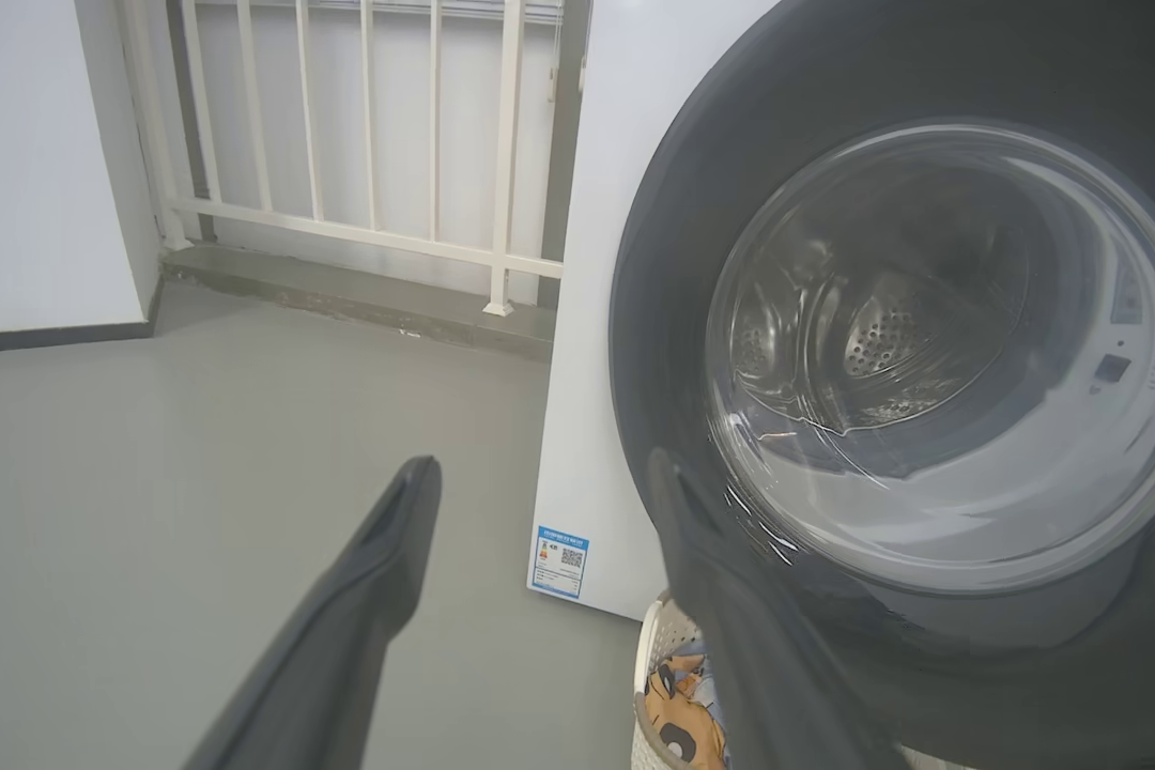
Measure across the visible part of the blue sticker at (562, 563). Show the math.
Real span: about 6.5 cm
Edges: (533, 558), (584, 568)
Apparent span = sqrt((584 - 533)^2 + (568 - 558)^2) = 52 px
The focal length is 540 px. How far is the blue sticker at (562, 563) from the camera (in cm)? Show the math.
Distance = focal length * real span / apparent span = 540 * 6.5 / 52 = 67.5 cm
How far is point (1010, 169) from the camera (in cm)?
38.3
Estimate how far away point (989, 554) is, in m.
0.496
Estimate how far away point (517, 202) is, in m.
1.343
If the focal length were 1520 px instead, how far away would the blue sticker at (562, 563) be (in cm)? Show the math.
Distance = focal length * real span / apparent span = 1520 * 6.5 / 52 = 190.0 cm
